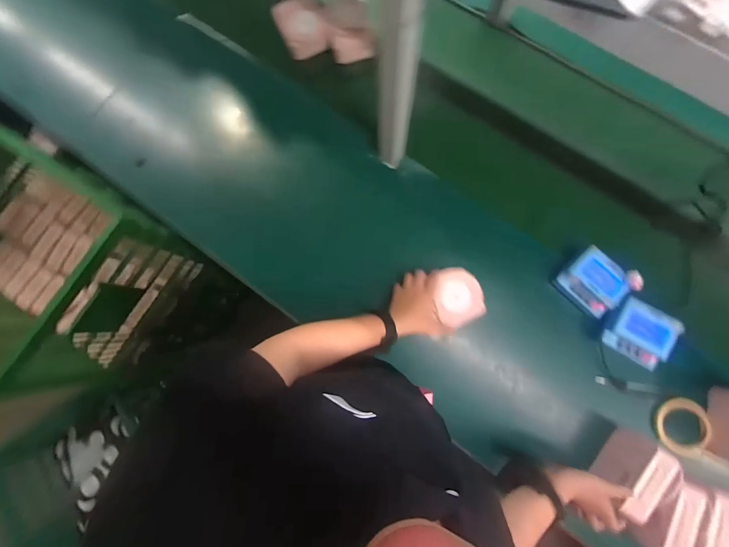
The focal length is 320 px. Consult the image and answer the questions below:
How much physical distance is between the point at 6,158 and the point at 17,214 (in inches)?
6.92

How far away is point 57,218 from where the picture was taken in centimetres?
101.2

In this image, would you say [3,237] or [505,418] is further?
[3,237]

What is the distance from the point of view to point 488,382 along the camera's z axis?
2.234 ft

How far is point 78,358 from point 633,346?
4.216 feet

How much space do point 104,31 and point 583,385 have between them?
182.5cm

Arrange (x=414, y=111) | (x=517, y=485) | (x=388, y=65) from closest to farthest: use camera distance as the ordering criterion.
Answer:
(x=388, y=65), (x=517, y=485), (x=414, y=111)

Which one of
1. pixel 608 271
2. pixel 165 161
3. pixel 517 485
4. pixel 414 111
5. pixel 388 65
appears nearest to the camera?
pixel 388 65

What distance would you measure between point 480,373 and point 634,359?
10.92 inches

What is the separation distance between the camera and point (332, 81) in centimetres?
83.9

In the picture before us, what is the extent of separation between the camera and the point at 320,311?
3.244 feet

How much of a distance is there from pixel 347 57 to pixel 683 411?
1048 millimetres

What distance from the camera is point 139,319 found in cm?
93.1

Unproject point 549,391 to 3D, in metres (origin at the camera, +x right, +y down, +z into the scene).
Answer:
(0.367, 0.233, 0.630)

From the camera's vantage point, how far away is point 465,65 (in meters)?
0.767

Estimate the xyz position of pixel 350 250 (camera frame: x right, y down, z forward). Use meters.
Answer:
(-0.043, -0.072, 0.978)

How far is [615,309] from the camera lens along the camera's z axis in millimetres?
607

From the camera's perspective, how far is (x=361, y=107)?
85.8 cm

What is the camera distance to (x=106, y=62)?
121.6cm

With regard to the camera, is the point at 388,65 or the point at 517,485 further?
the point at 517,485

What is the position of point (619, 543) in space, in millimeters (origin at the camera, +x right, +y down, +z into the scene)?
(710, 753, 886)

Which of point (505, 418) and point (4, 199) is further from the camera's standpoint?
point (4, 199)

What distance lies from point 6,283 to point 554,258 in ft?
5.002
